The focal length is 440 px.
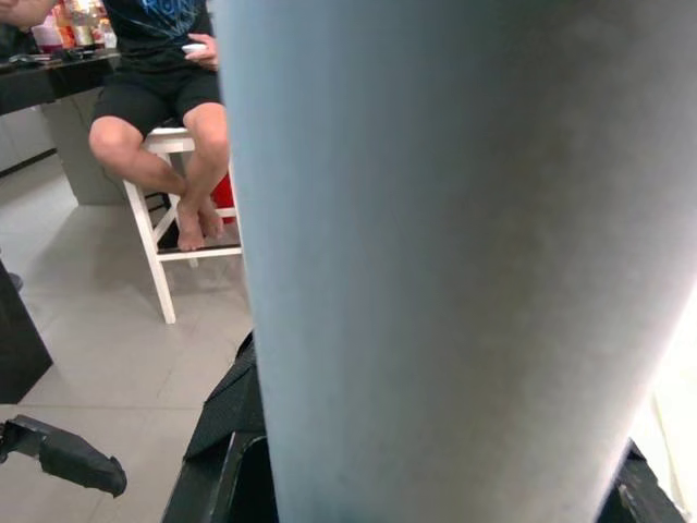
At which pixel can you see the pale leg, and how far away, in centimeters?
(457, 262), 4.8 centimeters

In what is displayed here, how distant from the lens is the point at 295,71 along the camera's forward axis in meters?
0.047

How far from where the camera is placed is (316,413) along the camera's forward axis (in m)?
0.059

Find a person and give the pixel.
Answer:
[164, 110]

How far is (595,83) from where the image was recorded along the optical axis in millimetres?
44

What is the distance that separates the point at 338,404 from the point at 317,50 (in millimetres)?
42

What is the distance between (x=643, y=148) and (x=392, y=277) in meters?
0.029

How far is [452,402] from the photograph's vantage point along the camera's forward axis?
0.054 metres

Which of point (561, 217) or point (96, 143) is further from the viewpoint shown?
point (96, 143)

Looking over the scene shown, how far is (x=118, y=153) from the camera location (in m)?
1.072

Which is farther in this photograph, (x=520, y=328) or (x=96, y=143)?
(x=96, y=143)

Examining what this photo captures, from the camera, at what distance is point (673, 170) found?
4.7cm

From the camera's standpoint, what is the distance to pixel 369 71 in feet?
0.148

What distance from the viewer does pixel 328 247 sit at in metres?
0.051

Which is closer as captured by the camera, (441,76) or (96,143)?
(441,76)

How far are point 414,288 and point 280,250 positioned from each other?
17mm

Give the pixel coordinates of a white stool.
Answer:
[148, 236]

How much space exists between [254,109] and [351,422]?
0.041 metres

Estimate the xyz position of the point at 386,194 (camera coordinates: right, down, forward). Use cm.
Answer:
(0.4, -0.7, 4.8)

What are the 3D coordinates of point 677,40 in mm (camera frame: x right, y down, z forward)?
(33, -21, 44)
